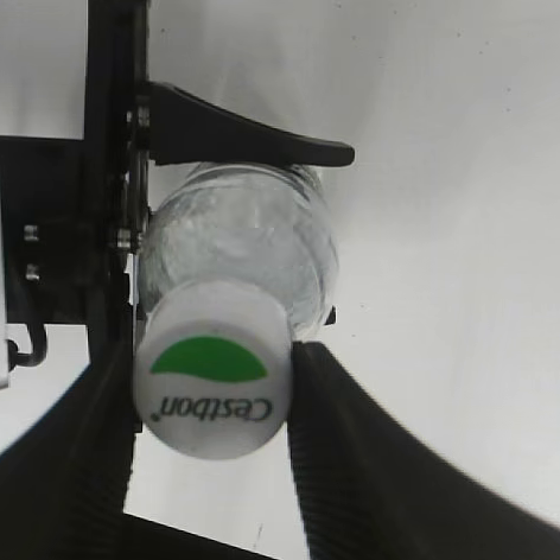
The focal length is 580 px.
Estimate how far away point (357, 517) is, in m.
0.073
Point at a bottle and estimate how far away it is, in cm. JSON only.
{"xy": [239, 261], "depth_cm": 15.7}
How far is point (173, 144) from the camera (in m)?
0.188
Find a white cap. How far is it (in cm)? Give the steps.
Pixel: (212, 358)
Edges: (212, 281), (212, 458)
Apparent size = 458 − 281 = 177 px
True size ≈ 3.4 cm
Depth = focal length × true size ÷ apparent size = 580 × 3.4 ÷ 177 = 11.1 cm
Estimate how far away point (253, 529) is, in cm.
34.1
